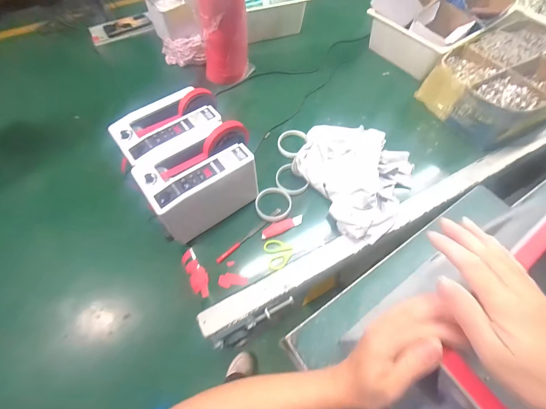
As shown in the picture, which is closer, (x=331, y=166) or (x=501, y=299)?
(x=501, y=299)

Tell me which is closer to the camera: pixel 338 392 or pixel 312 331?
pixel 338 392

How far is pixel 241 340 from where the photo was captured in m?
0.519

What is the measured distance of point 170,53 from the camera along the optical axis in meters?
0.875

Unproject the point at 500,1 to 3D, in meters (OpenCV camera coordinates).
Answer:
(0.703, -0.629, 0.819)

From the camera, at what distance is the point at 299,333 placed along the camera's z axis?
50.2cm

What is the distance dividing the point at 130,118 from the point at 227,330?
48.5 cm

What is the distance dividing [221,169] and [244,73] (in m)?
0.495

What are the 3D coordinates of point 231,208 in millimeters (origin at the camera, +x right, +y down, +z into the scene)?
(-94, 9, 604)

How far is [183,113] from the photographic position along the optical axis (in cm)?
59.6

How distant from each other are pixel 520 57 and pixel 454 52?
0.160 metres

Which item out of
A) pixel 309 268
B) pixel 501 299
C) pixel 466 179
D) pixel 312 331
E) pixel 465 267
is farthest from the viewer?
pixel 466 179

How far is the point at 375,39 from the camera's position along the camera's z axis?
2.915 ft

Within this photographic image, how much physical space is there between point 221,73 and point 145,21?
18.43 inches

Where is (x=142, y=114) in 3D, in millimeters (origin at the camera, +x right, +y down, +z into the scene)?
(-293, -203, 594)

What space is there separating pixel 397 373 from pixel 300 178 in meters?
0.493

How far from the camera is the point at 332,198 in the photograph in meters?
0.603

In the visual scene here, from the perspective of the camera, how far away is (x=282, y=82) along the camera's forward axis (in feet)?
2.854

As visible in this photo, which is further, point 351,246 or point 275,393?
point 351,246

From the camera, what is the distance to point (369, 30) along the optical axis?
89.1cm

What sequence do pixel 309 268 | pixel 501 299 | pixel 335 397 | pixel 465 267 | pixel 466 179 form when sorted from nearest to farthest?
pixel 501 299
pixel 465 267
pixel 335 397
pixel 309 268
pixel 466 179

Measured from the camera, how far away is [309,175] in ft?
2.091

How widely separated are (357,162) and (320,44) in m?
0.516
